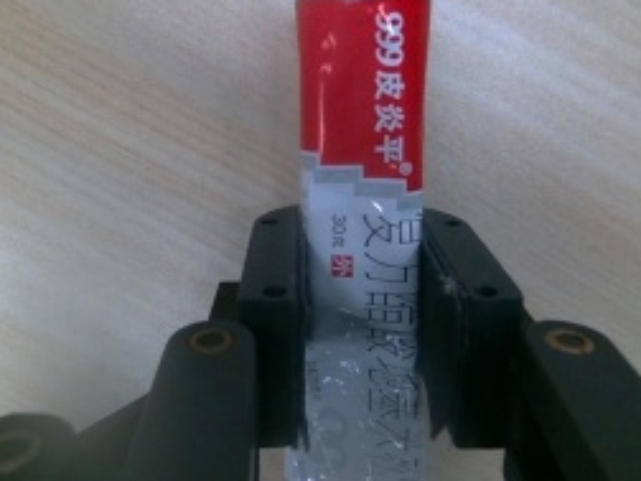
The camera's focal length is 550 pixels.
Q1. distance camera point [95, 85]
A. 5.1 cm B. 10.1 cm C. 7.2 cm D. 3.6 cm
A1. B

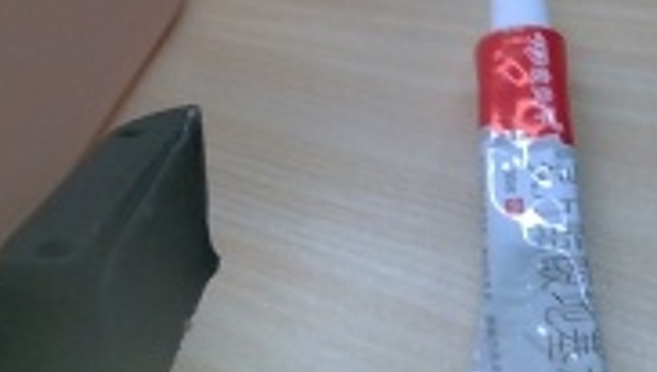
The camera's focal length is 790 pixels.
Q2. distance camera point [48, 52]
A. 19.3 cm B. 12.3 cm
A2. A

